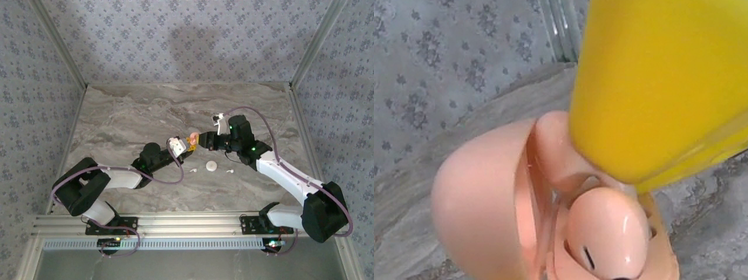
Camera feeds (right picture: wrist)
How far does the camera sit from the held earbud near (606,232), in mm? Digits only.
66
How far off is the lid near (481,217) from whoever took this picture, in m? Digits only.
0.066
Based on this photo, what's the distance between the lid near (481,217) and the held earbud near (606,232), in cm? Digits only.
1.8
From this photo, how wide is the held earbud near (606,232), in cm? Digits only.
1.3
